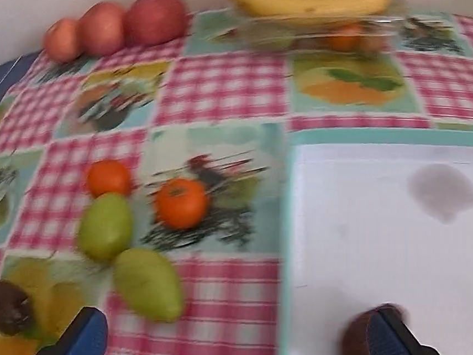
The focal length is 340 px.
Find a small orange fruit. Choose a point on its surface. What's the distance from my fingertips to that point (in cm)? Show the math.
Where the fingertips would meet: at (237, 311), depth ≈ 12.9 cm
Small orange fruit: at (182, 200), depth ≈ 22.0 cm
Forward = object depth - fingertip depth = 22.0 - 12.9 = 9.1 cm
Right of the fingertips ≈ -3.5 cm
Down from the fingertips ≈ -4.8 cm
Straight-line distance = √(forward² + right² + down²) = √(9.1² + (-3.5)² + (-4.8)²) = 10.9 cm
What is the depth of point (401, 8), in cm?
26.3
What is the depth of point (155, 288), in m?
0.18
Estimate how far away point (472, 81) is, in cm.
26.7
